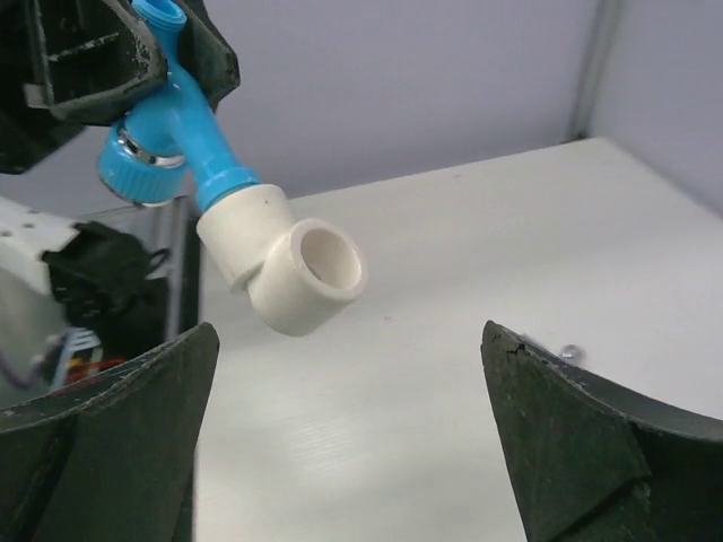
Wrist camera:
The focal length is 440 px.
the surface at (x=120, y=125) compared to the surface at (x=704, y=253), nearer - the surface at (x=120, y=125)
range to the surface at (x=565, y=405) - 0.091m
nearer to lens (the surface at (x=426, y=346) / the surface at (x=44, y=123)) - the surface at (x=44, y=123)
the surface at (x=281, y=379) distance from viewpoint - 0.468m
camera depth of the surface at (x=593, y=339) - 0.471m
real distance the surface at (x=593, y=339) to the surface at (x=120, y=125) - 0.470m
